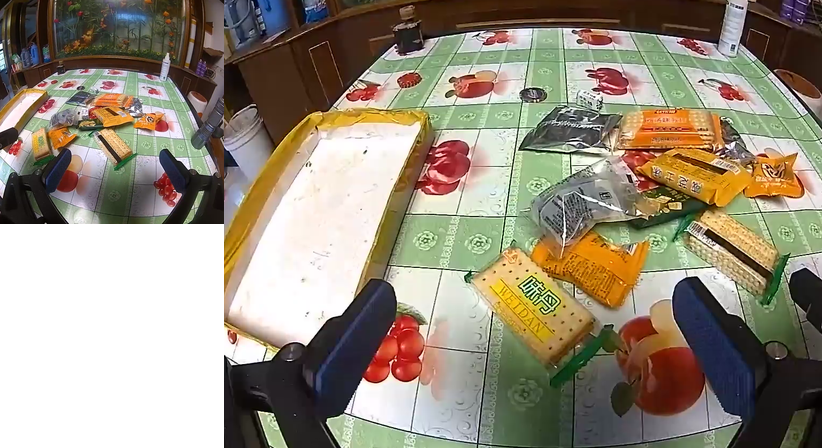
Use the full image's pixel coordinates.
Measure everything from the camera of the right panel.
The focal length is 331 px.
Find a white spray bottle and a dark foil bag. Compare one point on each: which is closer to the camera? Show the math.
White spray bottle: at (734, 19), depth ~ 50.6 cm
Dark foil bag: at (571, 133), depth ~ 34.2 cm
Compare the depths: 34.2 < 50.6
Answer: dark foil bag
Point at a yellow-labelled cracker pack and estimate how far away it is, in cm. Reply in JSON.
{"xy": [534, 310], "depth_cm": 21.2}
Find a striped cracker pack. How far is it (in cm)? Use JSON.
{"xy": [732, 251], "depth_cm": 23.3}
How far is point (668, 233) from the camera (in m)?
0.27
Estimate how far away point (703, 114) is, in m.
0.33
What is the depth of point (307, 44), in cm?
110.5
